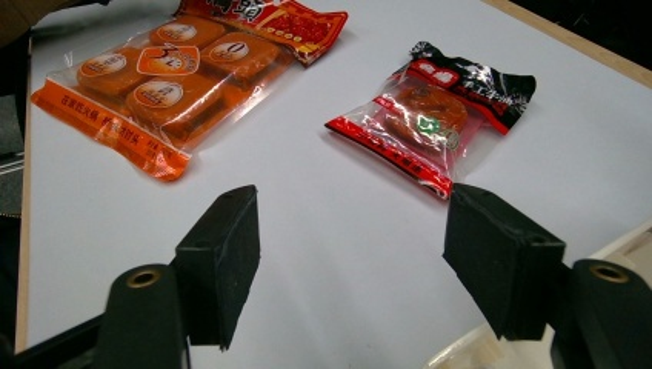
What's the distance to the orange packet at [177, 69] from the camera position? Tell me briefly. The orange packet at [177, 69] sits 286 mm from the camera.
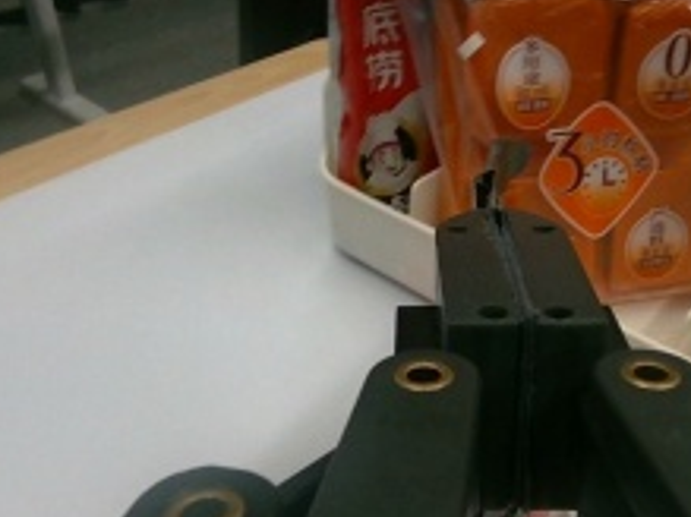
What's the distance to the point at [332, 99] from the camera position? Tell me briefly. The point at [332, 99] sits 323 mm from the camera.
